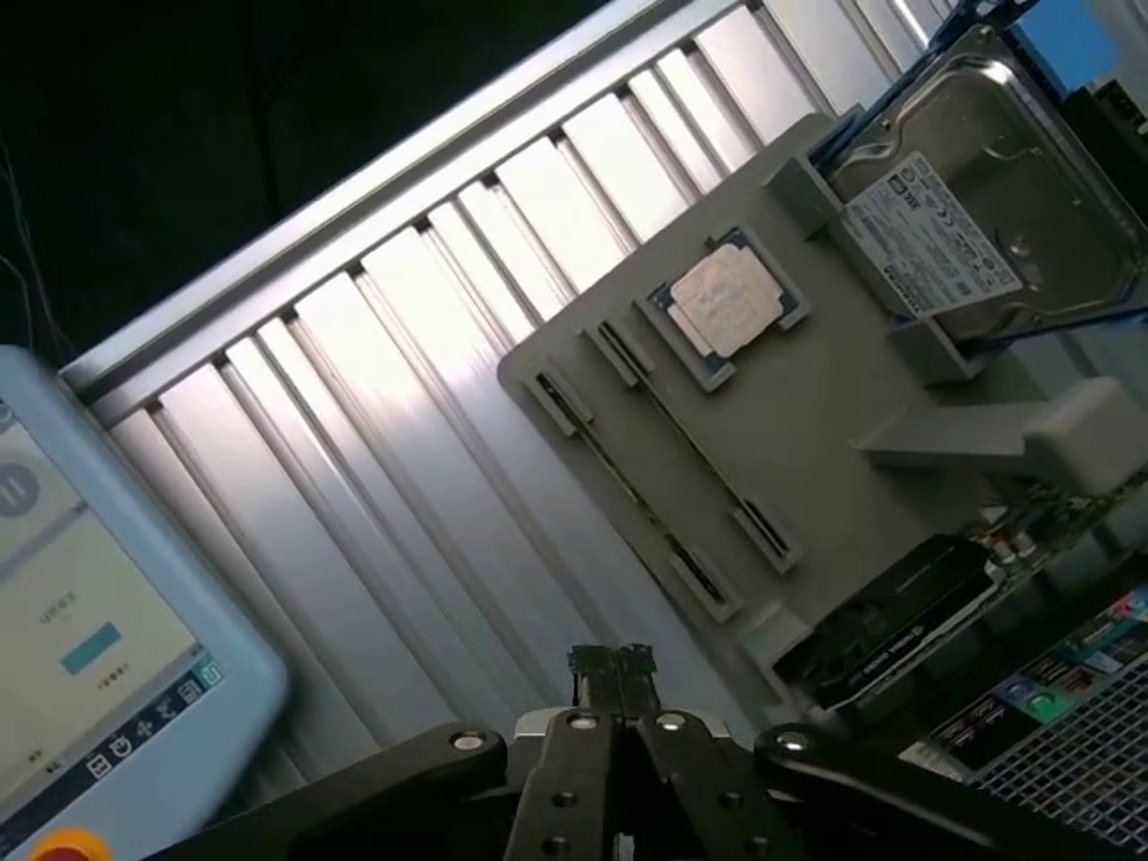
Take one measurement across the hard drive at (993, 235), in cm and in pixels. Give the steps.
Real span ≈ 10.0 cm
Edge pixels: (892, 101), (1062, 327)
Span in the image = √((1062 - 892)² + (327 - 101)²) = 283 px
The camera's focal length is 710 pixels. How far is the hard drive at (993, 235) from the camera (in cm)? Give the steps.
Distance = focal length · real span / span in the image = 710 · 10.0 / 283 = 25.1 cm
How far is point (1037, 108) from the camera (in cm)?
19.9
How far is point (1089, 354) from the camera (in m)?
0.354
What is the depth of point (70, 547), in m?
0.310
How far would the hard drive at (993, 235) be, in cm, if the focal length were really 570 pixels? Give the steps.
Distance = focal length · real span / span in the image = 570 · 10.0 / 283 = 20.1 cm
